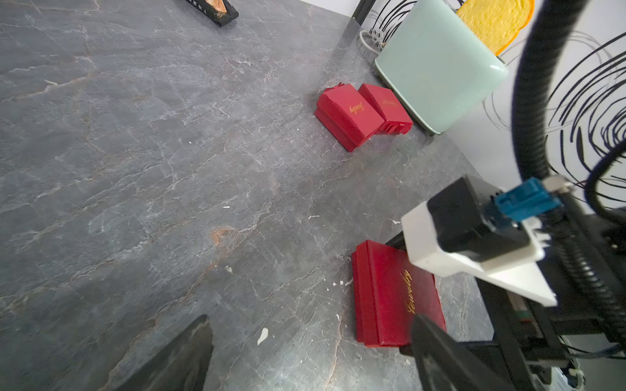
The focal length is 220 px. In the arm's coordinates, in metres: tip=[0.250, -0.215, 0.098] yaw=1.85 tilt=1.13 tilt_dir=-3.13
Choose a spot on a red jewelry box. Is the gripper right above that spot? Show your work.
Red jewelry box: at (346, 114)
Spot straight below the gripper: (250, 335)
Error right in the picture ≈ 0.085 m
Error up in the picture ≈ 0.247 m
Picture right, in the arm's axes = (cos(yaw), sin(yaw)) = (cos(1.85), sin(1.85)) = (-0.276, 0.961)
Picture up, in the arm's axes = (-sin(yaw), cos(yaw)) = (-0.961, -0.276)
Move = error right * picture right + error up * picture up = 0.085 * (-0.276, 0.961) + 0.247 * (-0.961, -0.276) = (-0.261, 0.014) m
Target = tip + move = (0.250, -0.215) + (-0.261, 0.014) = (-0.011, -0.201) m
Distance to move = sqrt((-0.261)^2 + 0.014^2) = 0.261 m
Lined up (within 0.02 m)? 0.261 >= 0.02, so no
